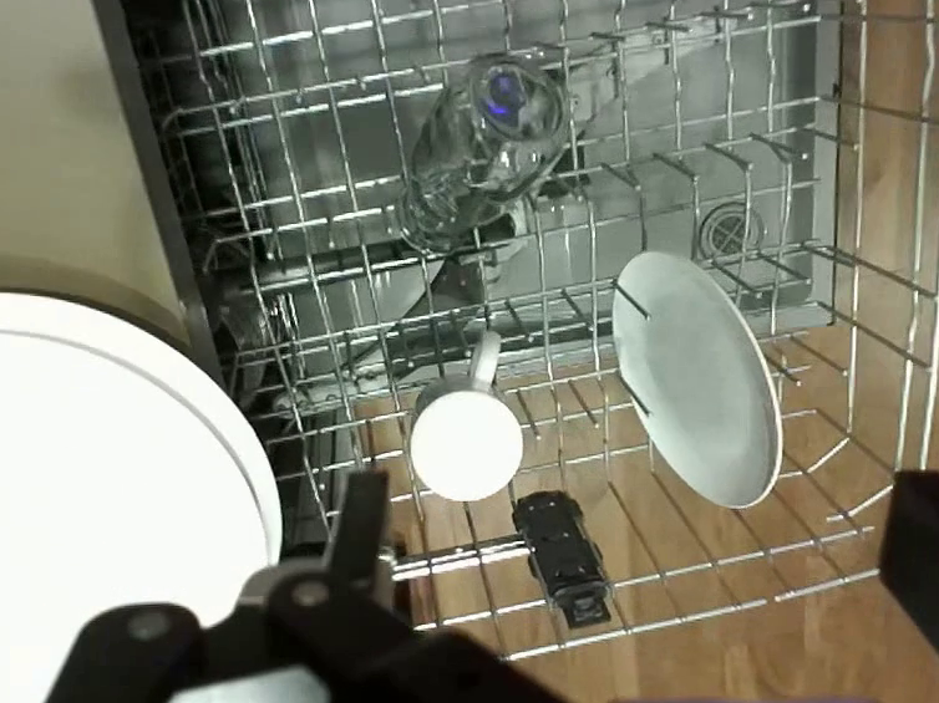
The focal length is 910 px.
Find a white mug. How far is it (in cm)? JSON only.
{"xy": [466, 444], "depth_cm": 65.8}
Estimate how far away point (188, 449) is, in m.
0.359
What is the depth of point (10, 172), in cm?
34.7
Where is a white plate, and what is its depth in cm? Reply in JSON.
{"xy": [698, 378], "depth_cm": 66.4}
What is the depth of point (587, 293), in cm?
73.3
